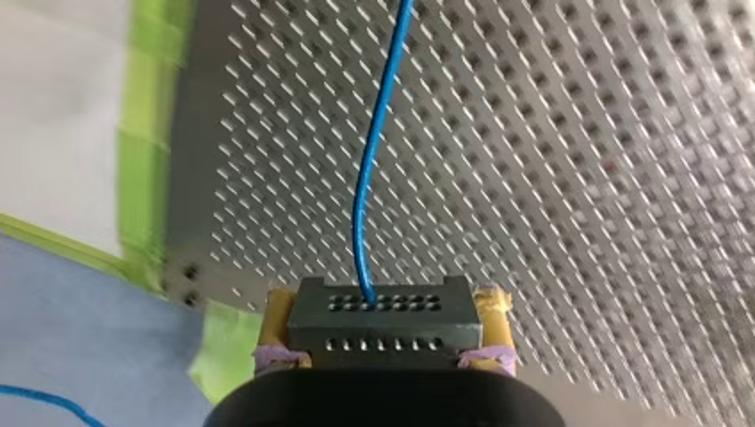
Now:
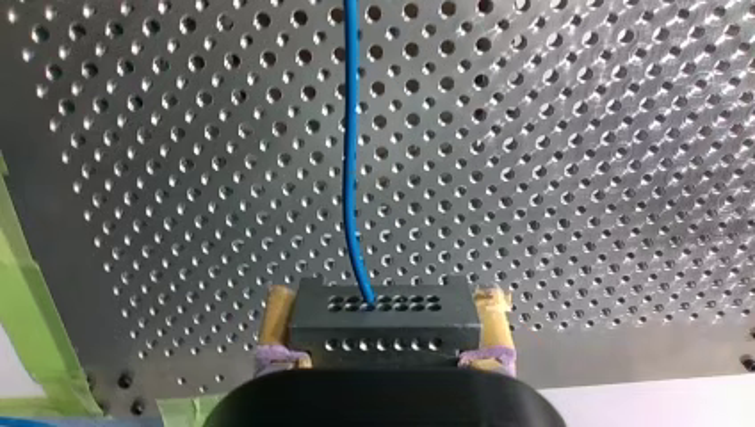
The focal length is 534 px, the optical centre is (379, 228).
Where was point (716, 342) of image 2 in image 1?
out of view
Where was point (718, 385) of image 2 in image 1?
out of view
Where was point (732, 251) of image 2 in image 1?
out of view
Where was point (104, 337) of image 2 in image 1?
[192, 229]
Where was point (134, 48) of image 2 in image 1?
out of view
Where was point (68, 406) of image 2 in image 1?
[135, 274]
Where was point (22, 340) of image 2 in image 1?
[124, 204]
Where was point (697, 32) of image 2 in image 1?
out of view
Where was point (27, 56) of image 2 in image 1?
out of view
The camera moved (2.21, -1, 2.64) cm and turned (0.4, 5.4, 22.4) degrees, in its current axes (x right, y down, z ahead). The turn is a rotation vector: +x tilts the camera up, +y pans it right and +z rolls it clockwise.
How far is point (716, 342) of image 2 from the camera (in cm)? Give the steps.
Same point in image 1: out of view, so can't triangulate
Depth: about 42.5 cm
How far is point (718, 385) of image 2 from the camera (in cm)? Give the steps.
Same point in image 1: out of view, so can't triangulate
Depth: about 45.2 cm
